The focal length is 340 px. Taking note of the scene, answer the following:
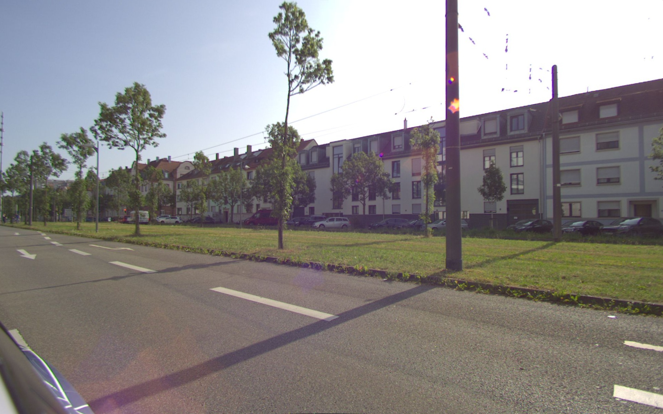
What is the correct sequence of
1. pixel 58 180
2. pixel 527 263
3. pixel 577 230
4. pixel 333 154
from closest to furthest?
pixel 527 263 < pixel 577 230 < pixel 58 180 < pixel 333 154

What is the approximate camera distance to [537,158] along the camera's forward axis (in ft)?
113

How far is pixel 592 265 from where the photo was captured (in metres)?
8.78

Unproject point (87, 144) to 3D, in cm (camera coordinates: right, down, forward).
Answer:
(-2041, -513, 2947)

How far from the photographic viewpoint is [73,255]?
1318cm

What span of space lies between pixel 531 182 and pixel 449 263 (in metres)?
31.4

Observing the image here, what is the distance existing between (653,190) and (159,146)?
38.7 metres

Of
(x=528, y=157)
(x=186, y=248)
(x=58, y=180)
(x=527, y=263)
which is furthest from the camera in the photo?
(x=58, y=180)

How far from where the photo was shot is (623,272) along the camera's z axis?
7.82 m

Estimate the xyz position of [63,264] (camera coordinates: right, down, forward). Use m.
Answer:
(-8.08, 1.77, 10.59)

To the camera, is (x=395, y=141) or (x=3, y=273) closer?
(x=3, y=273)

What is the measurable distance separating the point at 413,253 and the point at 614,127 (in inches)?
1207

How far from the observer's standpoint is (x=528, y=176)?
115 feet

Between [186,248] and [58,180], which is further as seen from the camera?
[58,180]

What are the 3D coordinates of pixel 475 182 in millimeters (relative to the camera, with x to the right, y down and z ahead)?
(16641, -2559, 38463)

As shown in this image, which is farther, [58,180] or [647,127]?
[58,180]

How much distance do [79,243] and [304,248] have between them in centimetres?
1416

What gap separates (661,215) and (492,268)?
3133 centimetres

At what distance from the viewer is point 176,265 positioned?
1027cm

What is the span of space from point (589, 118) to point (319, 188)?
34.2 metres

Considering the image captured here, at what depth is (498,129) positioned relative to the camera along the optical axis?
37.6m

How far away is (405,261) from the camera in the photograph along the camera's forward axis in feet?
30.5

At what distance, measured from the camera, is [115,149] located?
1908 centimetres
